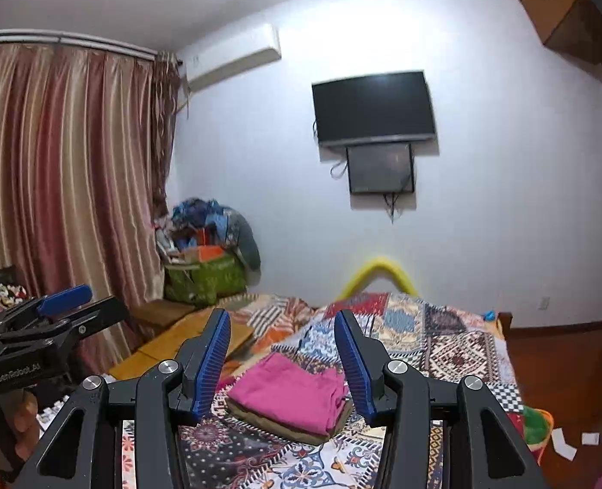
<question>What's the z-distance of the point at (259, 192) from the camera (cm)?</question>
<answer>187.5 cm.</answer>
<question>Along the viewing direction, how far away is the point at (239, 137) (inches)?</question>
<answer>The point at (239, 137) sits about 72.7 in away.</answer>
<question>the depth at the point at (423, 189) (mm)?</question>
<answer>About 1458 mm from the camera.</answer>
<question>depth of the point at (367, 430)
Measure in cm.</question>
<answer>It's 40.6 cm away.</answer>
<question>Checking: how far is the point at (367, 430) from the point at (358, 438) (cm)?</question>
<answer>About 2.4 cm apart.</answer>
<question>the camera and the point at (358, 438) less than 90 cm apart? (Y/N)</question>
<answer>Y</answer>
